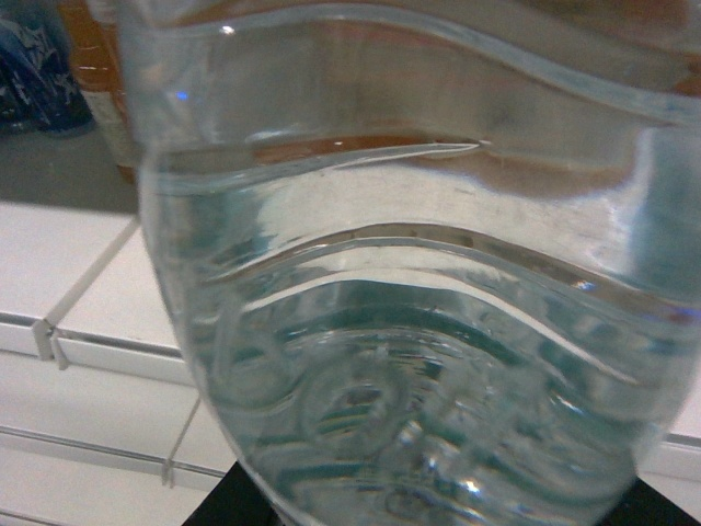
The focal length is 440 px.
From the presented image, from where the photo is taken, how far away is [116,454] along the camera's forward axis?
575 millimetres

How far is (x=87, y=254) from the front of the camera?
395 millimetres

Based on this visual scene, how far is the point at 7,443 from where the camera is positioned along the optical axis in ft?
1.939

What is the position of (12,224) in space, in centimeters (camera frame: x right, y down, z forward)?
(-34.7, -5.0, 43.3)

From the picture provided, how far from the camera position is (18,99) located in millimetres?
544

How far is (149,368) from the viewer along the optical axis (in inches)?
13.32

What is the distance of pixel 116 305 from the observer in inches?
14.11

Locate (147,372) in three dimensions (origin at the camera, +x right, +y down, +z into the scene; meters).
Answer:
(-0.166, 0.077, 0.340)

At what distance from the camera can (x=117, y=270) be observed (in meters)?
0.389

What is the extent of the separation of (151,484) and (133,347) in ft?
1.019

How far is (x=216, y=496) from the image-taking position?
0.063 m

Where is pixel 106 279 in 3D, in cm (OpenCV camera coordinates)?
(-22.2, 0.5, 38.0)

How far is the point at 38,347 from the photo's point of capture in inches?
13.50

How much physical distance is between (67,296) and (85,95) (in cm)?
19.7
